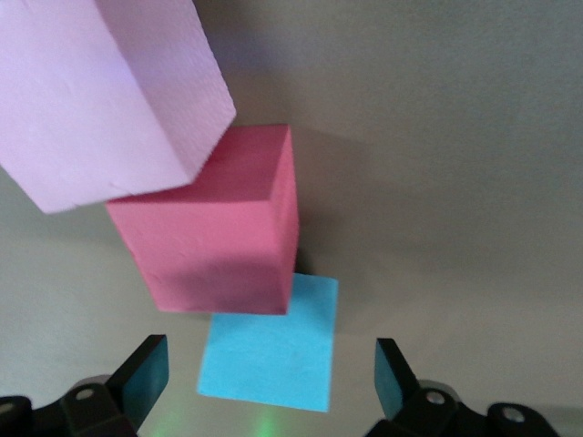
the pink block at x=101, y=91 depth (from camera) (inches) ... 3.8
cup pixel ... Not in frame.
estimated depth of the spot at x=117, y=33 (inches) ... 3.5
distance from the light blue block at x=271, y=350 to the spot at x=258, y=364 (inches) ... 0.4
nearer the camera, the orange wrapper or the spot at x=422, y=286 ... Orange wrapper not visible.
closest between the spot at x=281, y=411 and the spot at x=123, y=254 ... spot at x=123, y=254
